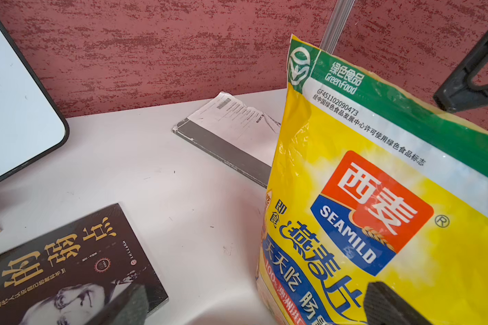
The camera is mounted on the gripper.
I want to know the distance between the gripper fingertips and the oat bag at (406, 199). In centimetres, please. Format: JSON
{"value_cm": 11}
